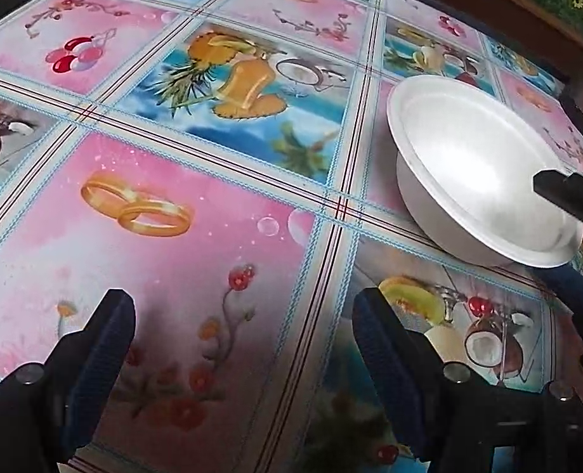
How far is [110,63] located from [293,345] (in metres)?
0.200

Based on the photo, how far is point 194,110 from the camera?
0.205 meters

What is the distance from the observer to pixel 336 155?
0.213m

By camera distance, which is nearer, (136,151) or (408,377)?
(408,377)

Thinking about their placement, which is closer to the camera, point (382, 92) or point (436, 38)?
point (382, 92)

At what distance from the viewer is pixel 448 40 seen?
1.206 ft

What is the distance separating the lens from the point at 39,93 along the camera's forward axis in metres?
0.182

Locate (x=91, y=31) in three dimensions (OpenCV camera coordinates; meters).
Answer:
(-0.141, -0.146, 0.225)

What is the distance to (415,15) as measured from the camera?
0.382 metres

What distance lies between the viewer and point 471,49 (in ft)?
1.228

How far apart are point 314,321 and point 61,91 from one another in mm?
186

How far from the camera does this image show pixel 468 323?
0.174 meters

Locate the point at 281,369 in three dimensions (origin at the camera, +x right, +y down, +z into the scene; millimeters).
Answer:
(-3, 50, 142)

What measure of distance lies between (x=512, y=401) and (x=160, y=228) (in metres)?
0.143

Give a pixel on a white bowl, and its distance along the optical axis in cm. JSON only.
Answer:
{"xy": [471, 170], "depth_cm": 22.2}

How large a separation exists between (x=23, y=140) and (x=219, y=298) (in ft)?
0.430

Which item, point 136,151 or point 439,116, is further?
point 439,116

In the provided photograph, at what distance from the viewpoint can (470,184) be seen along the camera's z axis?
0.222 metres
